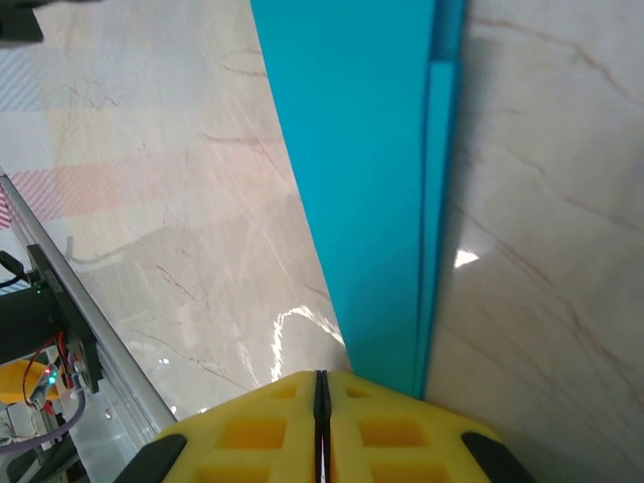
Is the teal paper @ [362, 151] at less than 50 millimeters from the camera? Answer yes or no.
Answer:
No.
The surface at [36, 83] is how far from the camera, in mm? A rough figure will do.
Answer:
240 millimeters.
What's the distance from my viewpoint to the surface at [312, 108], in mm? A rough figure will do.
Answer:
72 millimeters.
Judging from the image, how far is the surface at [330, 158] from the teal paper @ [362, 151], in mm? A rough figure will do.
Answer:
8 millimeters.
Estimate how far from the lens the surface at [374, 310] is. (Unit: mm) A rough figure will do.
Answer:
75 millimeters.
